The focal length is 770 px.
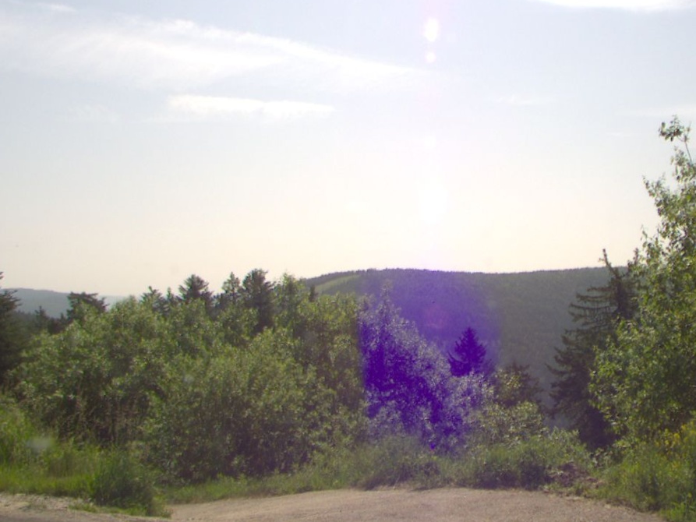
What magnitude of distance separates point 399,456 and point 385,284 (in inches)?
391

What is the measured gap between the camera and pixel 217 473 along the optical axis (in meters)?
14.8

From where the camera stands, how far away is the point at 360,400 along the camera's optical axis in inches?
690

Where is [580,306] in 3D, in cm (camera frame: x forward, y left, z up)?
(5952, -1865, -346)

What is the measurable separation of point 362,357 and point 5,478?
11.2 metres

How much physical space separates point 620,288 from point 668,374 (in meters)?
49.9

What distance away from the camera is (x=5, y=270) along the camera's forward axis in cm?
3127

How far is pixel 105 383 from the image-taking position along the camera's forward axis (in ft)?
77.4

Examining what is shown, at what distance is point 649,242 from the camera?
1245 centimetres

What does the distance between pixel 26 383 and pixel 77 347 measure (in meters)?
2.12

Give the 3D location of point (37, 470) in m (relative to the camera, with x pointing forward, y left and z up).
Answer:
(9.10, 3.57, -2.35)

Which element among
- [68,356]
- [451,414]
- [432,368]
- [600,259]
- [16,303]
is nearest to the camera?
[451,414]

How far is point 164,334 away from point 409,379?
1031cm

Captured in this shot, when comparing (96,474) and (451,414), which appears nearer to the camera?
(96,474)

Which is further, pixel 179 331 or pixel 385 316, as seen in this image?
pixel 179 331

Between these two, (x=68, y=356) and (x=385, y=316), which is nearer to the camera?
(x=385, y=316)

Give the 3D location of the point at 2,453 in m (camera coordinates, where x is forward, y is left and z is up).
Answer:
(9.61, 4.15, -2.26)

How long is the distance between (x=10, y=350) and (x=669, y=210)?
2629cm

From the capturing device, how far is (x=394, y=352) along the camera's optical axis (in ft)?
62.6

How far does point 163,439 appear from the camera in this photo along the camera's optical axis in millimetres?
15818

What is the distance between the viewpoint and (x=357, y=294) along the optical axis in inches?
774

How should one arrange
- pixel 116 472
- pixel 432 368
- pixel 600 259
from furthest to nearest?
pixel 600 259 > pixel 432 368 > pixel 116 472

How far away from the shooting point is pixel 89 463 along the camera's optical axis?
32.0ft
